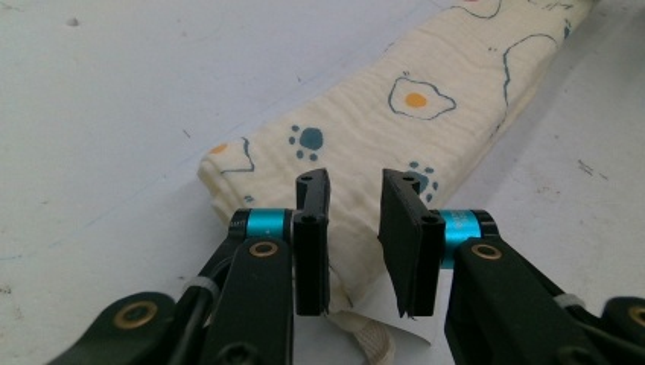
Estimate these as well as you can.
Could you estimate how far point [615, 82] is from the camera?
(1) 10.0 centimeters
(2) 20.9 centimeters
(2)
What's the spatial distance between point [330, 320] and point [615, 82]?
(1) 11.0 centimeters
(2) 23.4 centimeters
(2)
How much more remote from the camera is point [288, 23] than point [627, 238]?
(1) 9.8 centimeters
(2) 4.9 centimeters
(3) 19.5 centimeters
(2)
